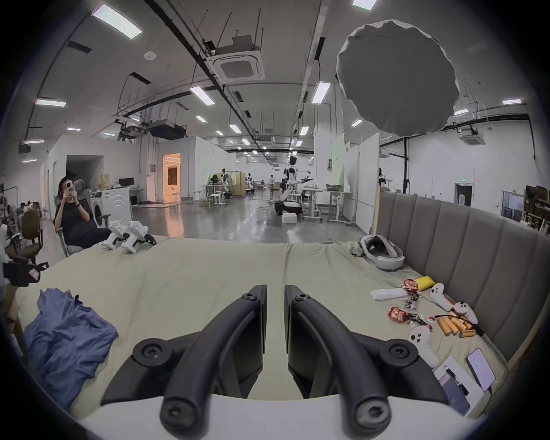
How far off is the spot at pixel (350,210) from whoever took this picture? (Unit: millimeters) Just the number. 3548
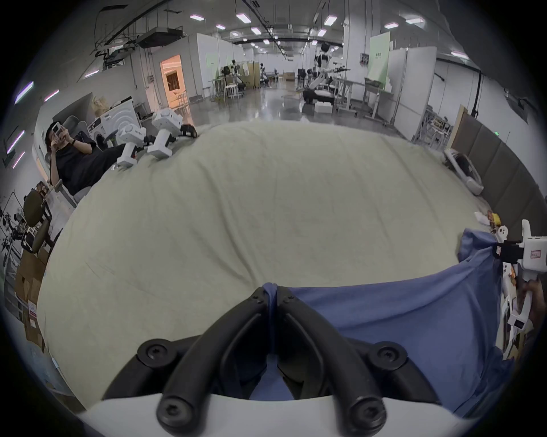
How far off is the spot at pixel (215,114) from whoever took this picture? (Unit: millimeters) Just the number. 2904
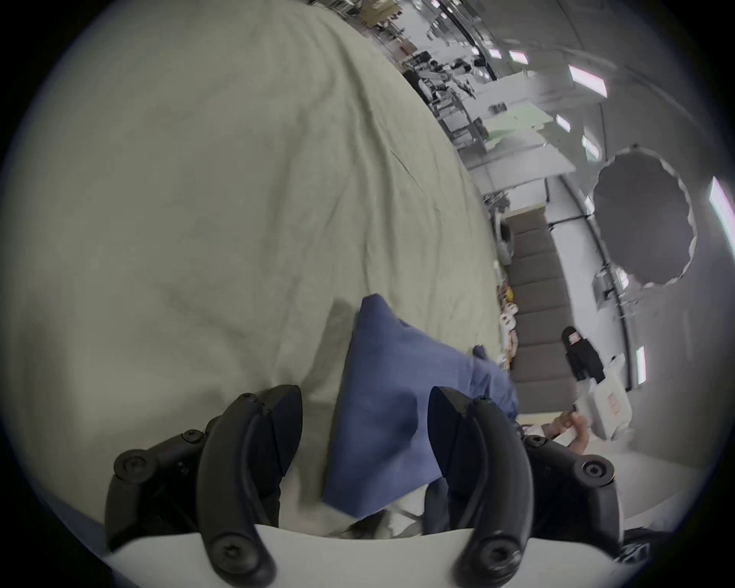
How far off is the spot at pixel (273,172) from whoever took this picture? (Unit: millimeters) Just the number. 96
